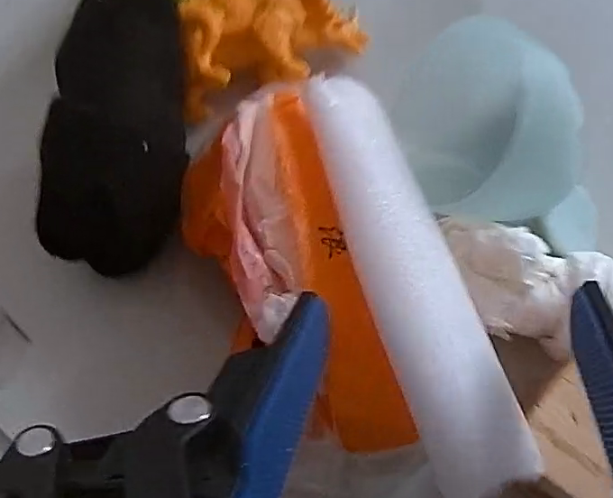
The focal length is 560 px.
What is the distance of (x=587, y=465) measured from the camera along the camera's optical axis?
0.413 ft

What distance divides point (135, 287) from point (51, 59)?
4.51 inches

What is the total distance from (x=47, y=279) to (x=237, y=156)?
98 mm

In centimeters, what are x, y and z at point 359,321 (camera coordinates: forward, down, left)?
(12.9, 1.7, -1.2)

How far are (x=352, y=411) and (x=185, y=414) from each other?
56 mm

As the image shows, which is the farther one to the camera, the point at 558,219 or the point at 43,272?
the point at 43,272

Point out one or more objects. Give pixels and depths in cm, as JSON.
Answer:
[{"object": "orange toy dinosaur", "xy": [266, 36], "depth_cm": 18.0}, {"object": "white foam tube", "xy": [392, 207], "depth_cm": 13.3}, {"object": "orange packet", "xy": [302, 189], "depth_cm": 14.1}, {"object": "pale blue bowl", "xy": [500, 117], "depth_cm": 13.8}, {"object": "wooden block", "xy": [563, 433], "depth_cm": 13.0}]

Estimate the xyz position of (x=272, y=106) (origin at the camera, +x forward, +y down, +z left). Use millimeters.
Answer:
(152, -39, 10)

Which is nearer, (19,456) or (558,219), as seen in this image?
(19,456)

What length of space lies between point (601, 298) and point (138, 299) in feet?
0.475

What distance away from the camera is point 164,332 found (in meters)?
0.181

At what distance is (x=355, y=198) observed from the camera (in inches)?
5.28

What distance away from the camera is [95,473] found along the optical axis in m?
0.078

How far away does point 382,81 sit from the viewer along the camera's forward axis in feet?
0.673

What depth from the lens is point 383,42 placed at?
8.30 inches

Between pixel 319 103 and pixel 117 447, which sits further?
pixel 319 103

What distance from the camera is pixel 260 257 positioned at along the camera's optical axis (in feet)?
0.445

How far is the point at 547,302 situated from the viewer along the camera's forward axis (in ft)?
0.455
